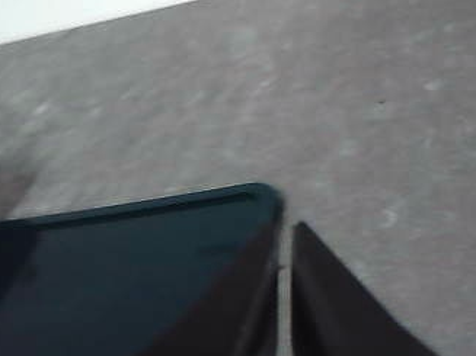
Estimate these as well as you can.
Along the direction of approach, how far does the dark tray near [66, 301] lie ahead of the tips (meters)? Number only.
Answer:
0.244
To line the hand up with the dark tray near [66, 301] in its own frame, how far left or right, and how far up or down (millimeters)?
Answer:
left: 139, then down: 211
